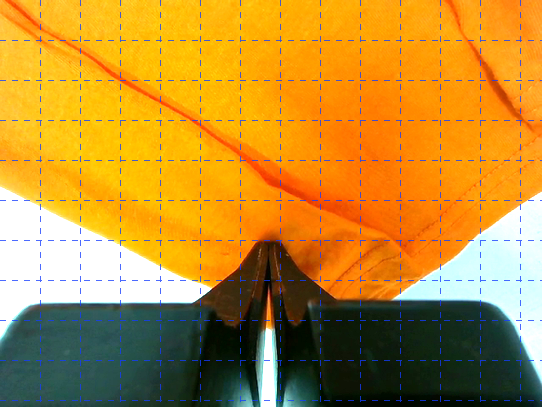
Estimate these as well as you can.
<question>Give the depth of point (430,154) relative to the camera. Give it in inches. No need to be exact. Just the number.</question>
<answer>5</answer>
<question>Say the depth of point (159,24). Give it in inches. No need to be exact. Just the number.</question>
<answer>4</answer>
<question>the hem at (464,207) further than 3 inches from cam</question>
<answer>Yes</answer>
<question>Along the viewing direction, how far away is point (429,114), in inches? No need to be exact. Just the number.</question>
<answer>5</answer>
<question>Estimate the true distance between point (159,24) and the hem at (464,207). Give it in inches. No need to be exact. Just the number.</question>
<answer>5</answer>
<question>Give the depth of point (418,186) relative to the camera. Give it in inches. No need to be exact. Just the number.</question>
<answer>5</answer>
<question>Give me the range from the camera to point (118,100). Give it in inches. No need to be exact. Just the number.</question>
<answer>5</answer>
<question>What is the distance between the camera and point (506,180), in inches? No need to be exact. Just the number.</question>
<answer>5</answer>
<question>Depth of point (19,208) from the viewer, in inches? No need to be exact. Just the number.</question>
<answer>6</answer>
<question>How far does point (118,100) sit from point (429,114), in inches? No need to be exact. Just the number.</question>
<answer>5</answer>
